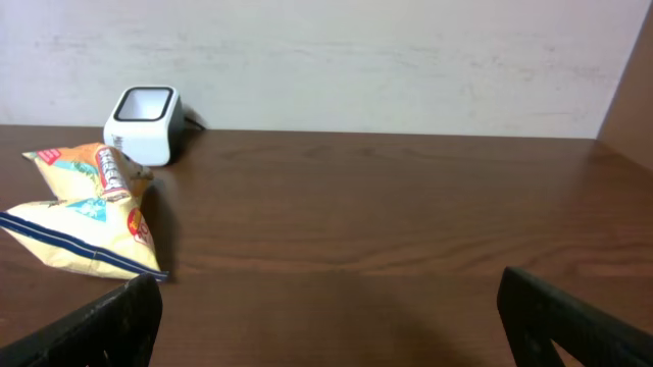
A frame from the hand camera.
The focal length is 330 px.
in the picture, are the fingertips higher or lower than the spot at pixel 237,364 higher
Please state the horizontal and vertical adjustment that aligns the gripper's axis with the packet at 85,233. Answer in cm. 21.0 centimetres to the left / 9.0 centimetres down
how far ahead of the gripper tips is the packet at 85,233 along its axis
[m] about 0.170 metres
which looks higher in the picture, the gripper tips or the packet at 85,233 the packet at 85,233
